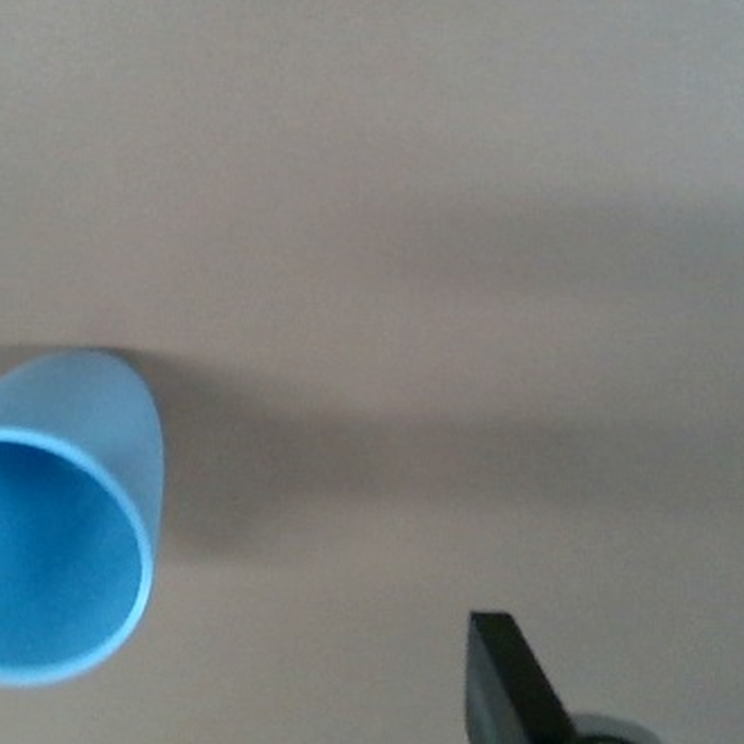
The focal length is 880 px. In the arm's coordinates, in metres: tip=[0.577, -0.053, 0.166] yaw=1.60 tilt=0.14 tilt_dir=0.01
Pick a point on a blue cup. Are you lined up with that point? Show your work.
Blue cup: pixel (16, 519)
Where the gripper would land: (243, 360)
Offset right in the picture ≈ -0.078 m
Offset up in the picture ≈ -0.046 m
Picture right, in the arm's axes = (cos(yaw), sin(yaw)) = (cos(1.60), sin(1.60)) = (-0.029, 1.000)
Picture up, in the arm's axes = (-sin(yaw), cos(yaw)) = (-1.000, -0.029)
Move = offset right · picture right + offset up · picture up = -0.078 · (-0.029, 1.000) + (-0.046) · (-1.000, -0.029) = (0.048, -0.077) m
Target = tip + move = (0.577, -0.053) + (0.048, -0.077) = (0.625, -0.130) m
Distance to move = √(0.048² + (-0.077)²) = 0.091 m
Lined up (within 0.02 m)? 0.091 ≥ 0.02, so no
